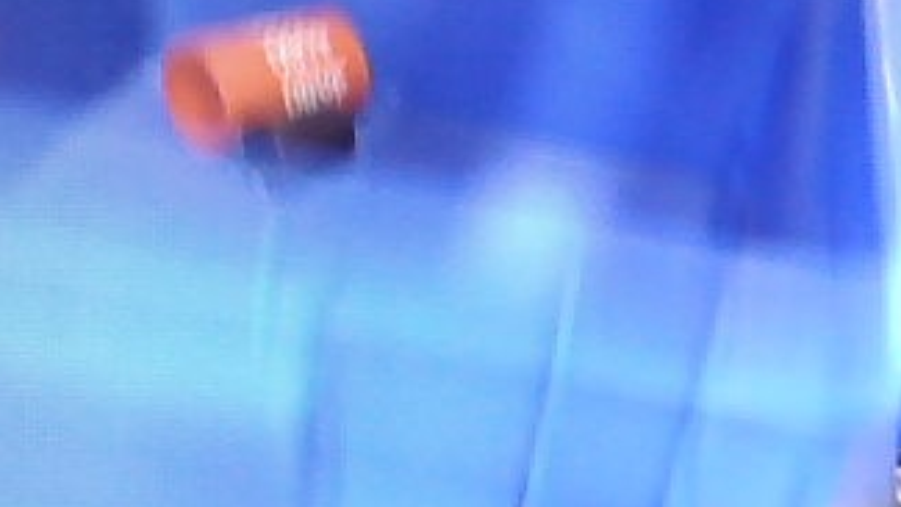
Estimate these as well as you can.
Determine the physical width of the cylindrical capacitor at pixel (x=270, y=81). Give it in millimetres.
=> It's about 52 mm across.
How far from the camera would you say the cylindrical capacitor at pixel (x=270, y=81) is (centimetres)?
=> 57.9 cm.
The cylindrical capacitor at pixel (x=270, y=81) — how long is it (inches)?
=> Somewhere around 3.5 in.
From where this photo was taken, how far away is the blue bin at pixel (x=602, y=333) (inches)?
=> I'd say 9.7 in.
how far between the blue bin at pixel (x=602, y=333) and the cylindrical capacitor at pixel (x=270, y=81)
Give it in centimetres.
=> Estimated: 38.2 cm.
